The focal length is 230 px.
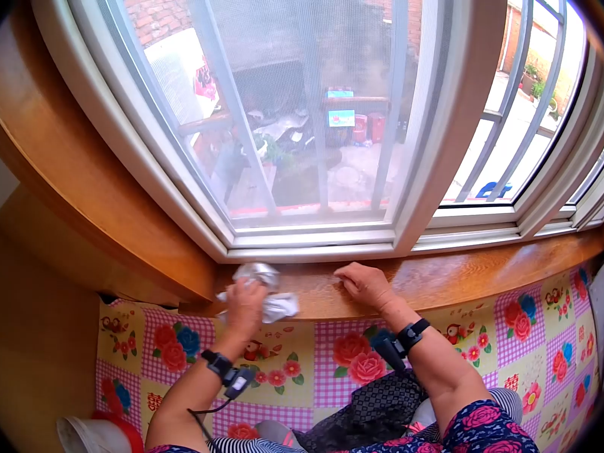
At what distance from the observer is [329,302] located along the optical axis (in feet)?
1.607

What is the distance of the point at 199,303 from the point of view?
0.519m

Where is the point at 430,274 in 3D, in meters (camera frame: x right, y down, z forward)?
(0.309, 0.113, 0.487)

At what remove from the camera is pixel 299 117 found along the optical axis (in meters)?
2.522

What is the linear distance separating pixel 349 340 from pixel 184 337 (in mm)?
525

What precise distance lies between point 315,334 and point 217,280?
30.8 cm

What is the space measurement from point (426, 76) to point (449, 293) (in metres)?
0.460

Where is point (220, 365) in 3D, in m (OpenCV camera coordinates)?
(-0.137, 0.238, 0.328)

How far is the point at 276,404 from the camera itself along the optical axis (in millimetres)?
514

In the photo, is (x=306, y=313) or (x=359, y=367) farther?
(x=359, y=367)

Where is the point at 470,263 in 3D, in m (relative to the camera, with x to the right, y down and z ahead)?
(0.439, 0.096, 0.481)

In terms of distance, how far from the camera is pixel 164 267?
0.348 meters

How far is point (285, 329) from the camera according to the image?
621 mm

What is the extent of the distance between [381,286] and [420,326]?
0.358ft

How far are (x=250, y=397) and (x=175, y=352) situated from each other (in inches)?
11.51

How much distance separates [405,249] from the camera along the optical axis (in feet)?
1.514

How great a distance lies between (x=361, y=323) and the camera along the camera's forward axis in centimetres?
60.2

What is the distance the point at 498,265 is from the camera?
461 millimetres

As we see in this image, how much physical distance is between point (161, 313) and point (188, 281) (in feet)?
1.290
